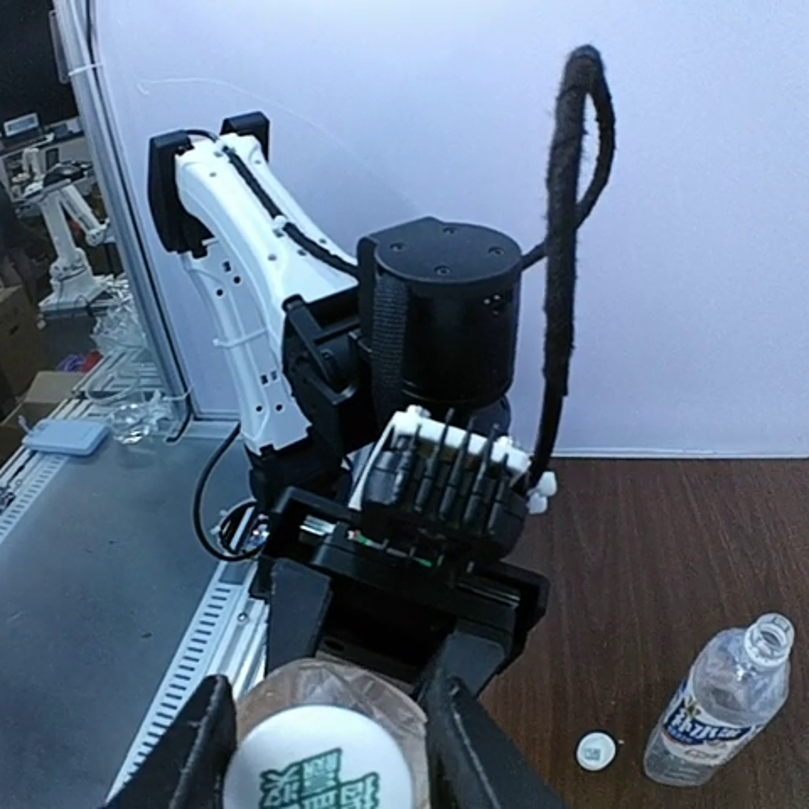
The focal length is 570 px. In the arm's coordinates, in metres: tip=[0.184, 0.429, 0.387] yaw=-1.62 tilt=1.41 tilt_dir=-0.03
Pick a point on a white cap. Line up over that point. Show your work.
White cap: pixel (309, 750)
Going straight down, the gripper lands at: (333, 707)
Error right in the image ≈ -0.003 m
Error up in the image ≈ -0.012 m
Image right, in the arm's axes = (cos(yaw), sin(yaw)) = (cos(-1.62), sin(-1.62)) = (-0.049, -0.999)
Image up, in the arm's axes = (-sin(yaw), cos(yaw)) = (0.999, -0.049)
Move = error right · image right + error up · image up = -0.003 · (-0.049, -0.999) + (-0.012) · (0.999, -0.049) = (-0.012, 0.004) m
New position = tip + move = (0.184, 0.429) + (-0.012, 0.004) = (0.172, 0.433) m
Length of the move = √((-0.012)² + 0.004²) = 0.013 m
Already lined up (within 0.02 m)? 0.013 < 0.02, so yes
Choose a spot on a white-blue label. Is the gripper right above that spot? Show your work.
White-blue label: pixel (695, 737)
Going straight down, the gripper lands at: (333, 707)
Error right in the image ≈ 0.206 m
Error up in the image ≈ 0.062 m, ignoring height (the point only appears below the landing spot because of the viewpoint)
Image right, in the arm's axes = (cos(yaw), sin(yaw)) = (cos(-1.62), sin(-1.62)) = (-0.049, -0.999)
Image up, in the arm's axes = (-sin(yaw), cos(yaw)) = (0.999, -0.049)
Move = error right · image right + error up · image up = 0.206 · (-0.049, -0.999) + 0.062 · (0.999, -0.049) = (0.052, -0.209) m
New position = tip + move = (0.184, 0.429) + (0.052, -0.209) = (0.236, 0.220) m
Length of the move = √(0.052² + (-0.209)²) = 0.215 m
Lined up (within 0.02 m)? 0.215 ≥ 0.02, so no
